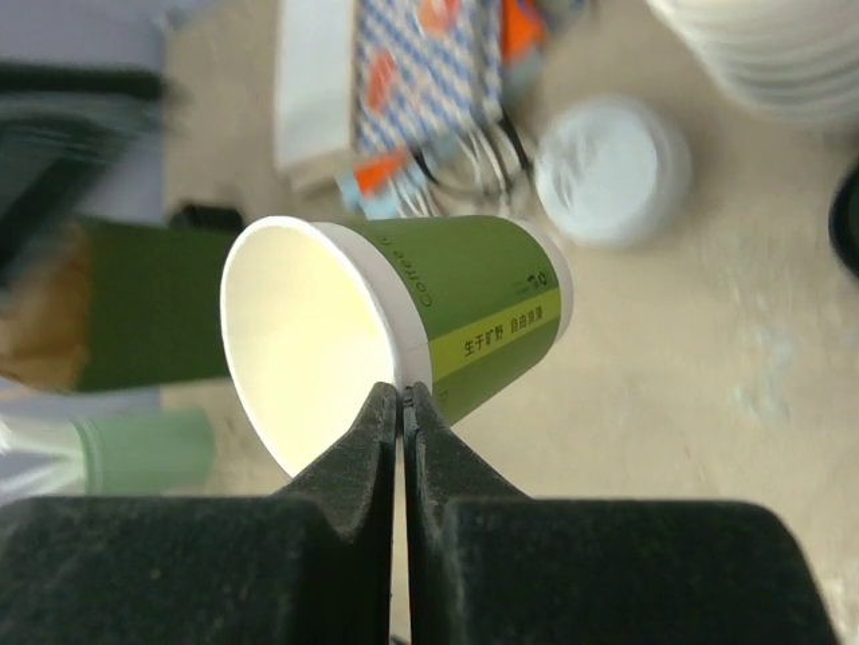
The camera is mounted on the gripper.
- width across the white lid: 4 inches
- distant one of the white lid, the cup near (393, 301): The white lid
